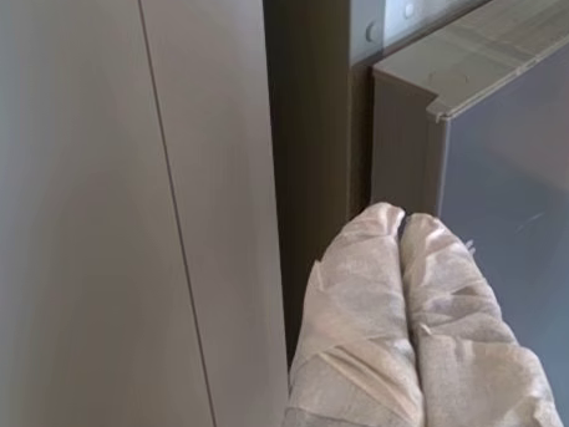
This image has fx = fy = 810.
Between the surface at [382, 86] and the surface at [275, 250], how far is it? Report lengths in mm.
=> 118 millimeters
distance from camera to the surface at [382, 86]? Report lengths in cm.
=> 41.6 centimeters
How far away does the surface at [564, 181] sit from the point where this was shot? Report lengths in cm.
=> 54.8 centimeters
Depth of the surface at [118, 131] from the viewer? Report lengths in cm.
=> 34.1 centimeters
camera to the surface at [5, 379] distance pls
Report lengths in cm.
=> 37.3 centimeters
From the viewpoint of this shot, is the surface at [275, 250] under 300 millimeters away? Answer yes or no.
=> no
